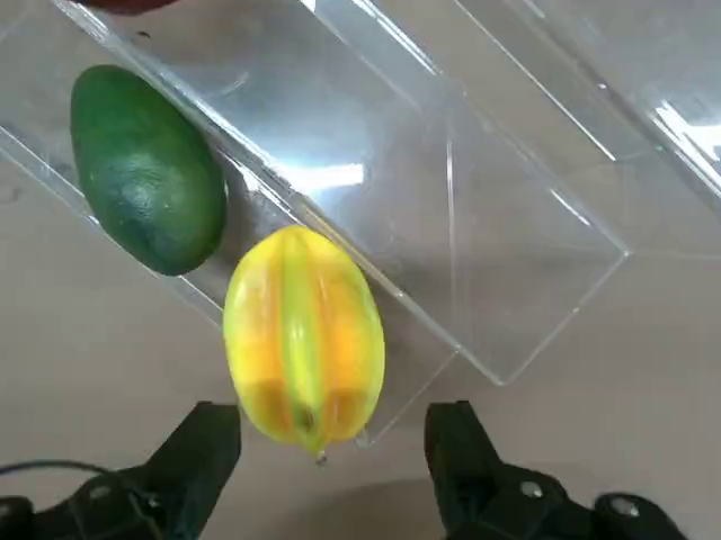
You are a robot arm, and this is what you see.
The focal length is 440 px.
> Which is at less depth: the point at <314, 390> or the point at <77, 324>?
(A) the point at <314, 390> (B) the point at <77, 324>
(A) the point at <314, 390>
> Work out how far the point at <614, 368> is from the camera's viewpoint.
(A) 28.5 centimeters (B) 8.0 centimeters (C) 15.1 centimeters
(A) 28.5 centimeters
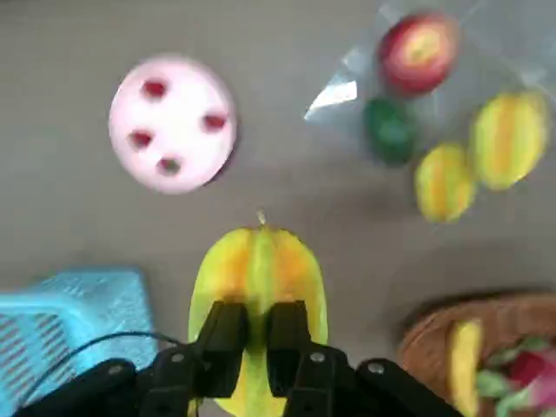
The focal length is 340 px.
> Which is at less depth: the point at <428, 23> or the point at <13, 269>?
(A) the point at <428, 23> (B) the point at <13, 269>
(A) the point at <428, 23>
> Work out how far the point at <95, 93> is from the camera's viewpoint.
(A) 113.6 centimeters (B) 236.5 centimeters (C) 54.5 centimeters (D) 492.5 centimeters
(C) 54.5 centimeters
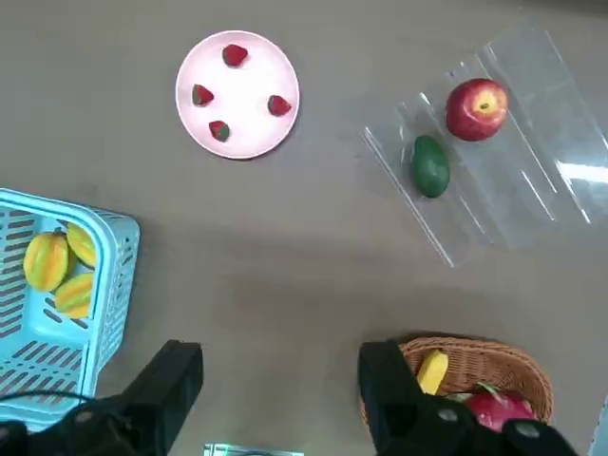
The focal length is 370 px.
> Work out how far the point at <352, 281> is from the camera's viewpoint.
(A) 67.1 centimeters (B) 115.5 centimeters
(A) 67.1 centimeters
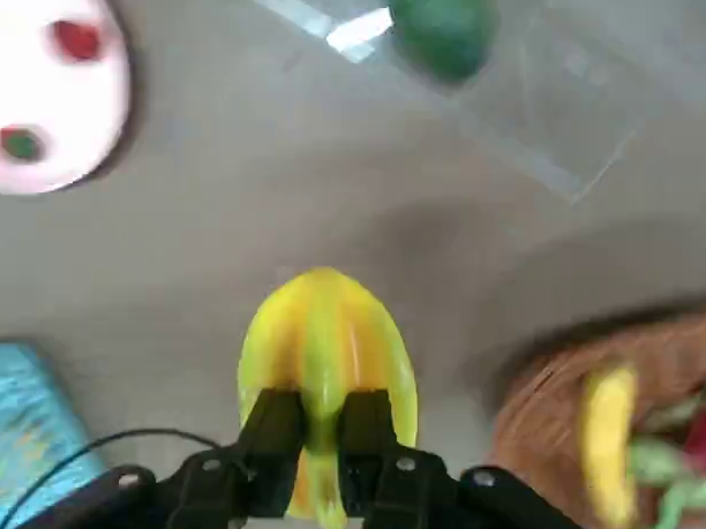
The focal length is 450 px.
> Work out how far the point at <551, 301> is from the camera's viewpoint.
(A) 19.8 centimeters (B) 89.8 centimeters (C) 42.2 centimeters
(C) 42.2 centimeters
